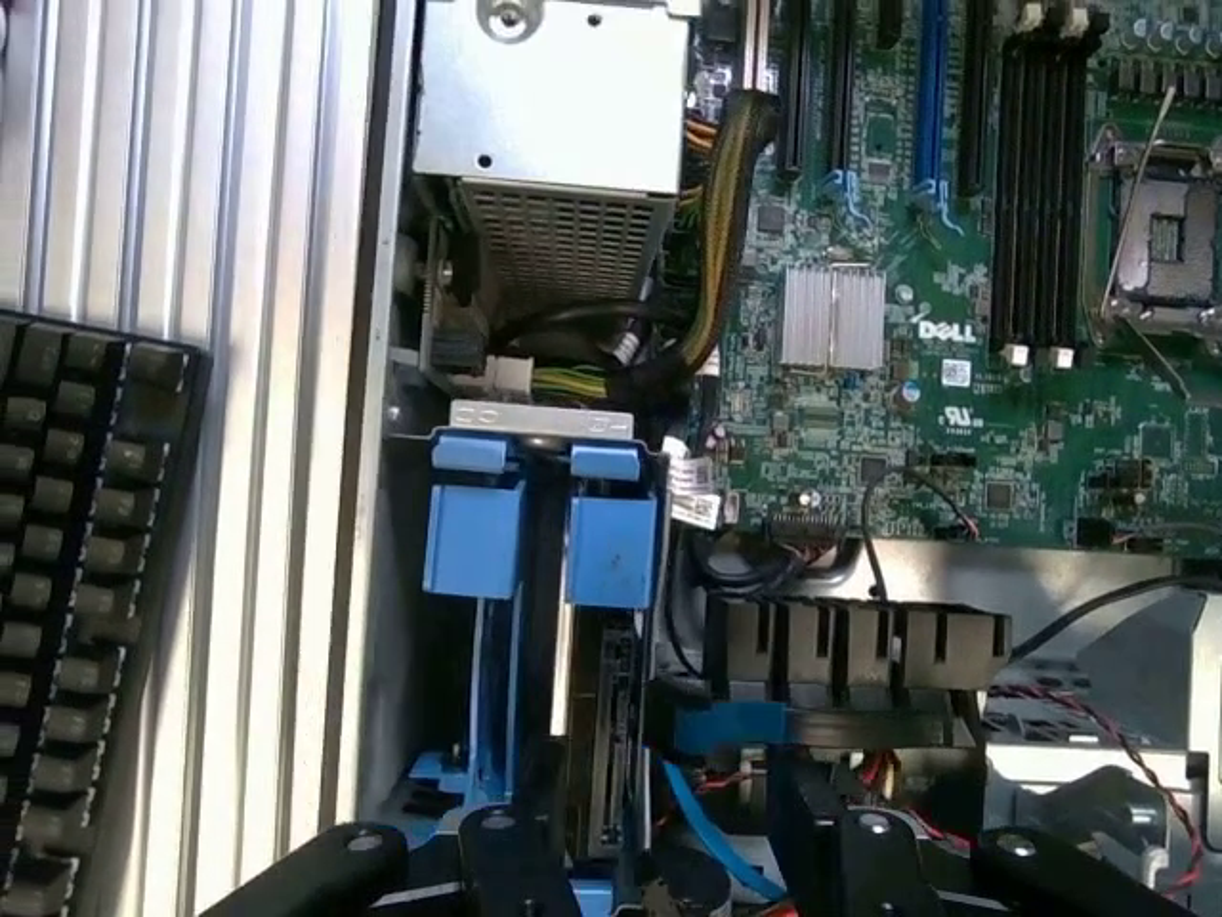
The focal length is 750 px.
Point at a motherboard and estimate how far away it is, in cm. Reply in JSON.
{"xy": [982, 291], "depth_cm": 32.8}
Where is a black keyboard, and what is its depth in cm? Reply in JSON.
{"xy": [100, 405], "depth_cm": 29.5}
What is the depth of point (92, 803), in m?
0.30
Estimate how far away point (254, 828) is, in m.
0.33
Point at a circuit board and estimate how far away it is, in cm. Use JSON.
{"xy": [1093, 453], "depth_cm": 33.0}
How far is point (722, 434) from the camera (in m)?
0.31
